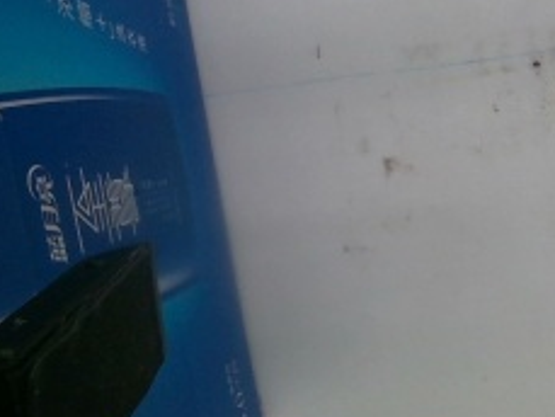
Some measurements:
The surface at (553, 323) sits 228 millimeters from the camera.
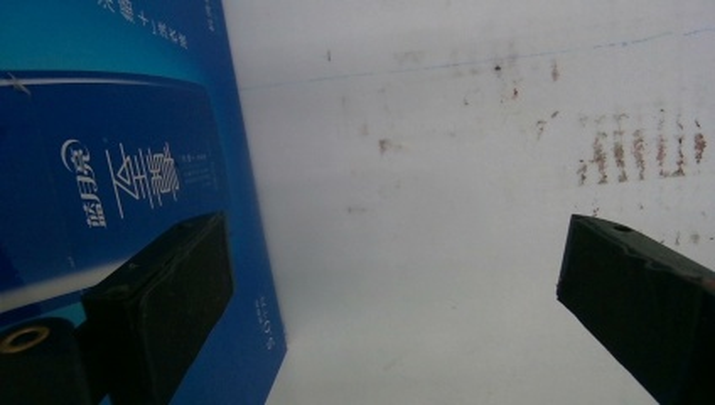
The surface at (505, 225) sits 220 millimeters from the camera.
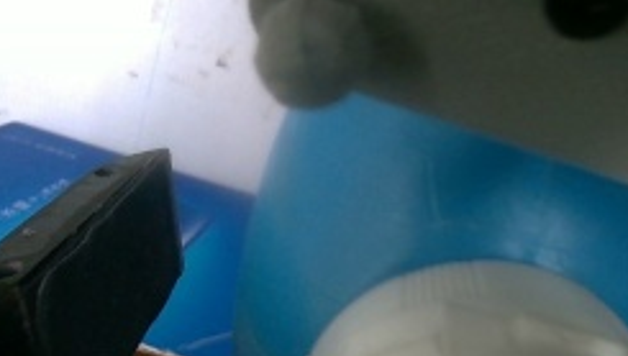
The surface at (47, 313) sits 67 millimeters from the camera.
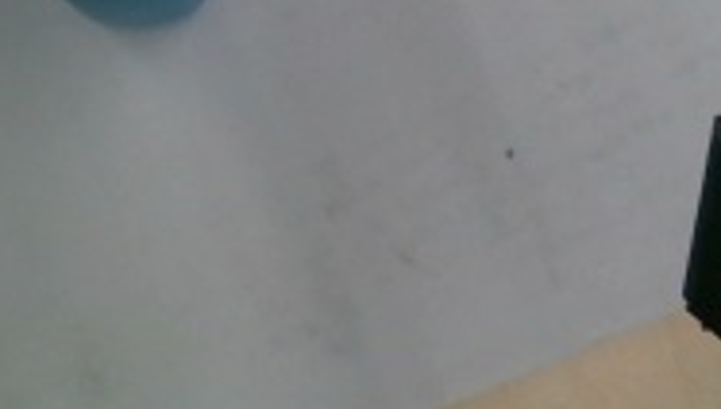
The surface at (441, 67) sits 260 millimeters from the camera.
